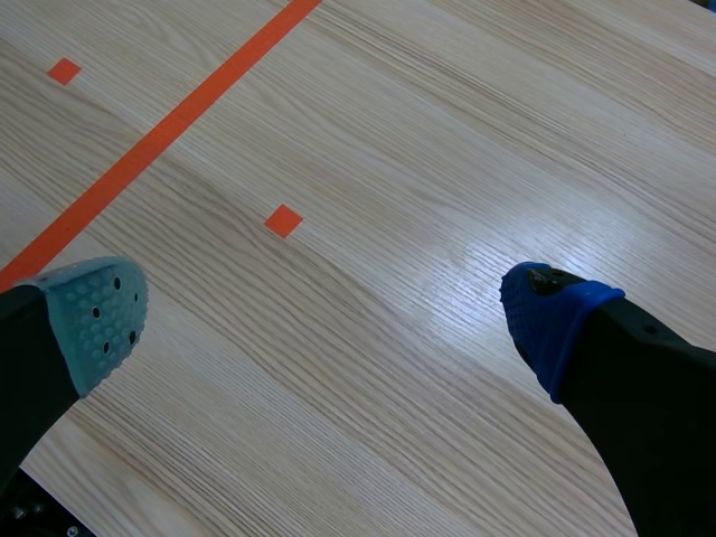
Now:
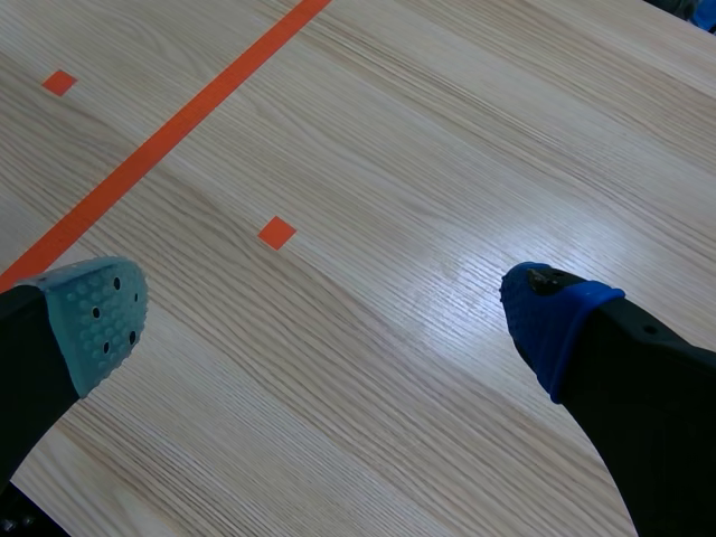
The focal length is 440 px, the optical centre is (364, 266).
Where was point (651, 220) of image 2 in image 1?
[662, 208]
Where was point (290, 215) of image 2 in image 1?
[296, 203]
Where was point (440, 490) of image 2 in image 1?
[448, 478]
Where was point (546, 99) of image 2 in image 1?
[554, 85]
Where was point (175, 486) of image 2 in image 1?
[183, 473]
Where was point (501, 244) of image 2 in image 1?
[509, 231]
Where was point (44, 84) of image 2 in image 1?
[48, 73]
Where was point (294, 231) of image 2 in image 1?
[301, 219]
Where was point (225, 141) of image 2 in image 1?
[230, 129]
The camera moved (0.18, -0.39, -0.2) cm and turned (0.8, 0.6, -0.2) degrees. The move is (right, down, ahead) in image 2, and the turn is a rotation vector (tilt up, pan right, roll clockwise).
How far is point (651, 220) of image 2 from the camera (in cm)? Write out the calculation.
In image 1: (662, 208)
Lens distortion: small
With the camera's turn undone = (662, 208) rotated by (-0.8, -0.6, 0.2) degrees = (655, 216)
Disparity in x = 655 - 651 = 4 px, too small to triangulate
Depth ≈ 33.1 cm
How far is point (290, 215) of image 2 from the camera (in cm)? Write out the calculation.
In image 1: (296, 203)
Lens distortion: small
With the camera's turn undone = (296, 203) rotated by (-0.8, -0.6, 0.2) degrees = (292, 209)
Disparity in y = 209 - 215 = -6 px, too small to triangulate
Depth ≈ 31.3 cm
